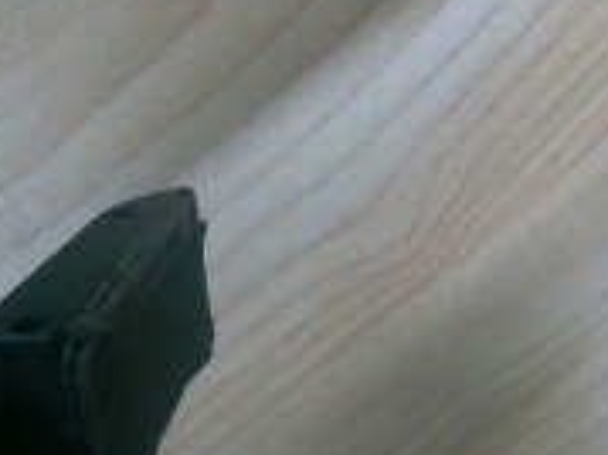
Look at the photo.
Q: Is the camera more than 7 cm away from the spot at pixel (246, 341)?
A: Yes.
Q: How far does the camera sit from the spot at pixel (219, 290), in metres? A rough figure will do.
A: 0.14 m.
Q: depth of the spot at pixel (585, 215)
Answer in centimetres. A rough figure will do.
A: 14 cm.
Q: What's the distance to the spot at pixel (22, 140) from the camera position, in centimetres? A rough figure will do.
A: 15 cm.
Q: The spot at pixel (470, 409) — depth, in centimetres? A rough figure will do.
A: 13 cm.
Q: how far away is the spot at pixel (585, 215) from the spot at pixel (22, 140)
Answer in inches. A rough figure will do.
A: 4 in.
